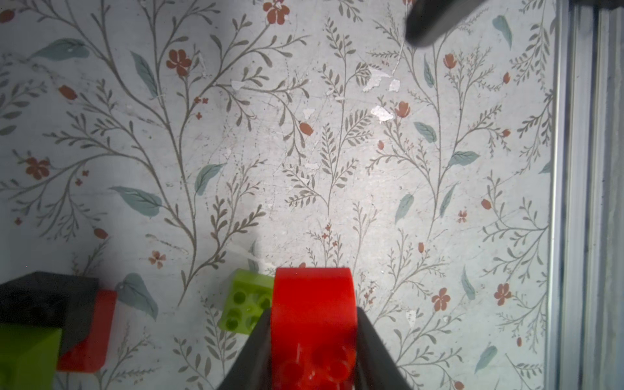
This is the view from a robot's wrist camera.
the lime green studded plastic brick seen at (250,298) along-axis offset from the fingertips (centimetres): 3
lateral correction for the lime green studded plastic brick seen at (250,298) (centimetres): 4 left
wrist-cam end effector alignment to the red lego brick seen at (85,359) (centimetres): 13 left / 5 down
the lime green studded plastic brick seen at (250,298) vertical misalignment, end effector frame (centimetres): 3 down
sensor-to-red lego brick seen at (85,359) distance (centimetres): 13
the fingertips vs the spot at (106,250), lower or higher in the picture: lower
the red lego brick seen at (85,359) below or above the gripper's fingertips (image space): below
